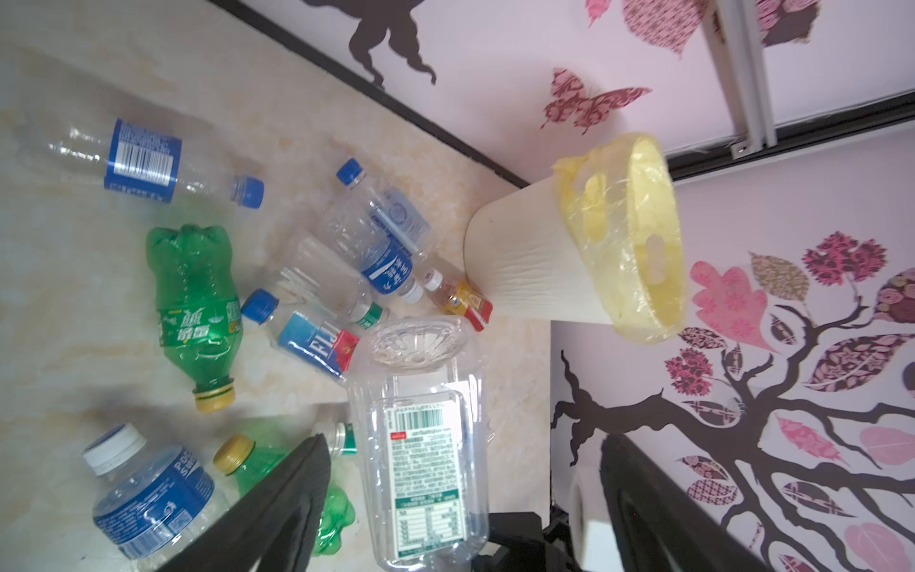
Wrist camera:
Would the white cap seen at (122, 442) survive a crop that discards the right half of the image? Yes.
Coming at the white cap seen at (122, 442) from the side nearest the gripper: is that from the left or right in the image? Right.
